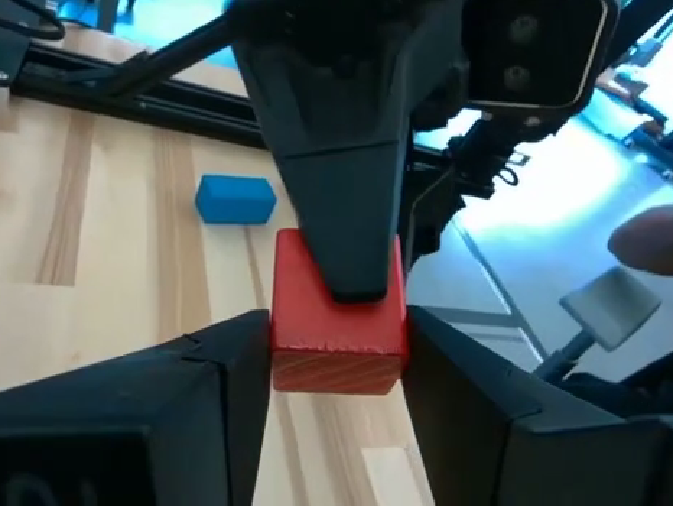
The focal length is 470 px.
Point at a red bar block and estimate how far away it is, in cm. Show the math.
Position in the image: (337, 340)
Edge pixels: (272, 312), (405, 312)
Apparent size = 405 − 272 = 133 px
Real size ≈ 2.8 cm
Distance from the camera = focal length × real size ÷ apparent size = 470 × 2.8 ÷ 133 = 9.9 cm
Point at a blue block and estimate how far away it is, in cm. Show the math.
Position in the image: (234, 200)
Edge pixels: (195, 199), (276, 199)
Apparent size = 276 − 195 = 81 px
Real size ≈ 6.9 cm
Distance from the camera = focal length × real size ÷ apparent size = 470 × 6.9 ÷ 81 = 40.0 cm
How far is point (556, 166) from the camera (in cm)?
357.4
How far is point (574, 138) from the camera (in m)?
4.246
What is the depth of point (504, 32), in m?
0.155
